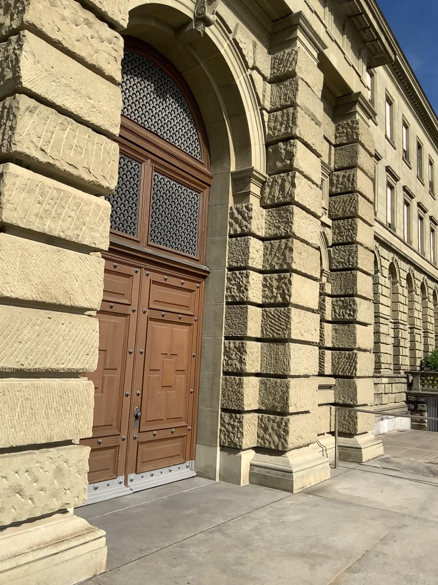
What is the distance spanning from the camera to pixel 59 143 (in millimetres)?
3725

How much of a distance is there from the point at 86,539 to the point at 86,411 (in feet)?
3.06

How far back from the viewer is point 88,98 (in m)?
3.98

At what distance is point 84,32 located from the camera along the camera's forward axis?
4.05 metres

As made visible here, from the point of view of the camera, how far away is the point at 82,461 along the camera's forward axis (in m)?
3.79

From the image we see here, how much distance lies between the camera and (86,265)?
3949 mm

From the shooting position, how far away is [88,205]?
12.9ft

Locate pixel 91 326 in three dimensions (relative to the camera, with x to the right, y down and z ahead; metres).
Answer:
(-1.04, 0.33, 3.97)

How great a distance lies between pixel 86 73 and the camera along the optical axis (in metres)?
4.00

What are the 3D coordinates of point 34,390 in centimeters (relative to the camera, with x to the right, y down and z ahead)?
(-133, 75, 351)

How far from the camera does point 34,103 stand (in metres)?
3.57

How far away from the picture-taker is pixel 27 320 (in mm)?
3498

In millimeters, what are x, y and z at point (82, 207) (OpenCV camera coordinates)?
(-1091, -627, 3900)

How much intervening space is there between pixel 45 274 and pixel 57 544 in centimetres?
195
